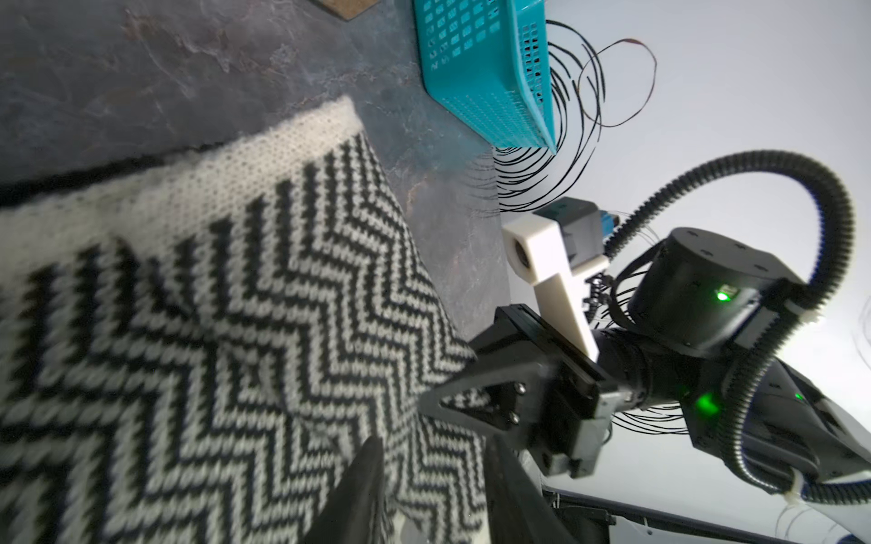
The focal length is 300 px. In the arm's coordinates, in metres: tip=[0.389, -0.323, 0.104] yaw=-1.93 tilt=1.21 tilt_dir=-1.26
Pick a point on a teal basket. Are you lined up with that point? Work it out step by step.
Teal basket: at (482, 40)
Where the gripper would land if lowered vertically: (304, 421)
Offset right in the picture ≈ 0.139 m
Offset up in the picture ≈ 0.265 m
Picture right, in the arm's axes = (cos(yaw), sin(yaw)) = (cos(-1.93), sin(-1.93)) = (-0.352, -0.936)
Picture up, in the arm's axes = (-sin(yaw), cos(yaw)) = (0.936, -0.352)
Move = offset right × picture right + offset up × picture up = 0.139 × (-0.352, -0.936) + 0.265 × (0.936, -0.352) = (0.199, -0.223) m
New position = tip + move = (0.389, -0.323) + (0.199, -0.223) = (0.588, -0.546) m
Distance to move = √(0.199² + (-0.223)²) = 0.299 m
Lined up (within 0.02 m)? 0.299 ≥ 0.02, so no
